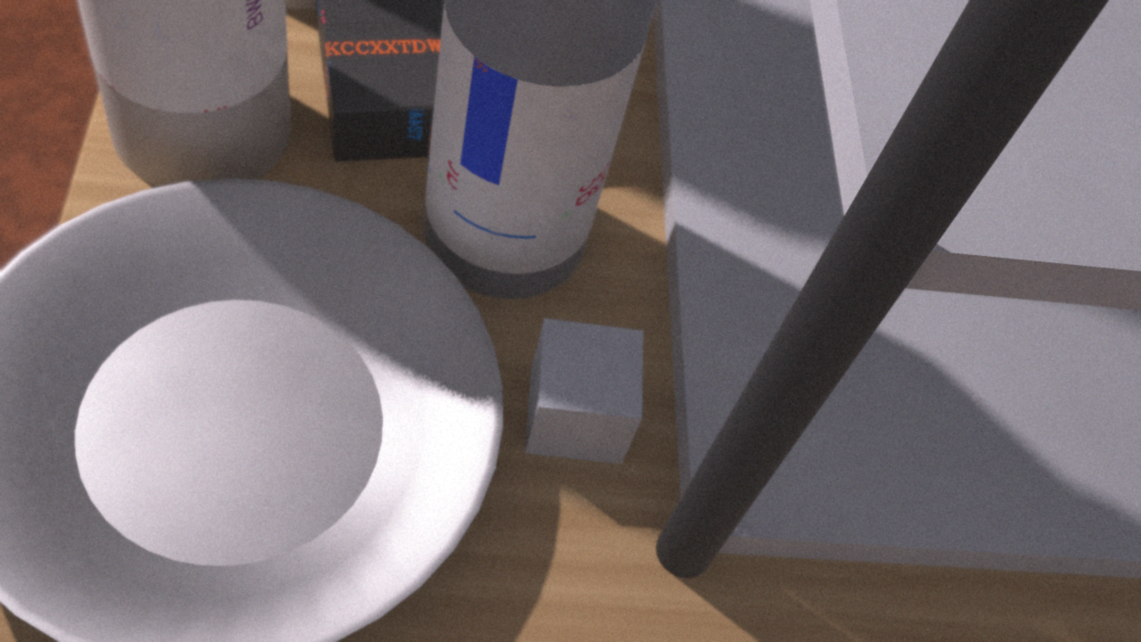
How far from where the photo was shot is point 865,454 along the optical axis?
37.1cm

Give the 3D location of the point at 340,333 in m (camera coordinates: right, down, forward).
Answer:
(-0.072, 0.004, 0.374)

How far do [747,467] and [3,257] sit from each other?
970 millimetres

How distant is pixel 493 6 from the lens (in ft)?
0.974

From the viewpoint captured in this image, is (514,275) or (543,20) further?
(514,275)

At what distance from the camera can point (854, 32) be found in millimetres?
259

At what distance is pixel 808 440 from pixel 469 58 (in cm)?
15.6

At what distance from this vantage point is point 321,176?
1.345ft

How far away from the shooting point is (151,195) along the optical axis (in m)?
0.369

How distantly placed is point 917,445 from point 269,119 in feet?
0.760

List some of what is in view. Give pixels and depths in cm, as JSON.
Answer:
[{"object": "cube", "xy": [585, 391], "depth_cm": 34.7}]

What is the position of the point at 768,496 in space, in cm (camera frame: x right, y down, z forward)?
(5.9, 5.2, 35.7)

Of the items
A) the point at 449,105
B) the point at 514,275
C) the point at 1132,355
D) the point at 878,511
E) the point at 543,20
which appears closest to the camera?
the point at 543,20

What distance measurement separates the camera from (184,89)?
35.6 cm

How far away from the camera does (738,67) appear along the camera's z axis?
1.486 ft

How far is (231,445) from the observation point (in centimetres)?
34.8

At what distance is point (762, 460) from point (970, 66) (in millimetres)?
129

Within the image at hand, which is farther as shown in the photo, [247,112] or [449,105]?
[247,112]
